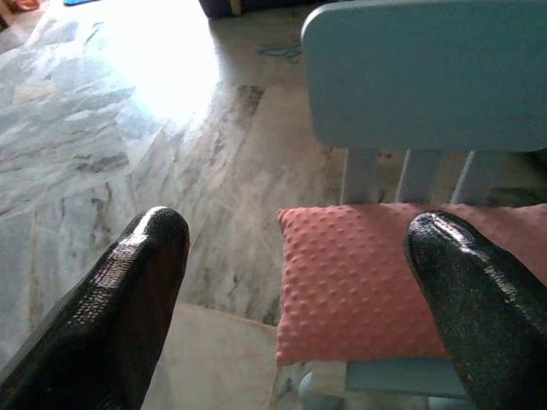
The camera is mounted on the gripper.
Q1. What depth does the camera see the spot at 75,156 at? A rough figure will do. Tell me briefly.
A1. Measured from the camera, the spot at 75,156 is 122 cm away.

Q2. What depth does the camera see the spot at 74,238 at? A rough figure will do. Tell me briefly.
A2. Measured from the camera, the spot at 74,238 is 103 cm away.

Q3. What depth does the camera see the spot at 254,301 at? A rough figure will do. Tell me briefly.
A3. Measured from the camera, the spot at 254,301 is 88 cm away.

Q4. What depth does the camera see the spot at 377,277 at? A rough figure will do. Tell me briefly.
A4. Measured from the camera, the spot at 377,277 is 48 cm away.

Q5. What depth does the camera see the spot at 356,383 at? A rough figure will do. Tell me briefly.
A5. Measured from the camera, the spot at 356,383 is 49 cm away.

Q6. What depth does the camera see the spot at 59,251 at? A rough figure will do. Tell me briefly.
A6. Measured from the camera, the spot at 59,251 is 100 cm away.

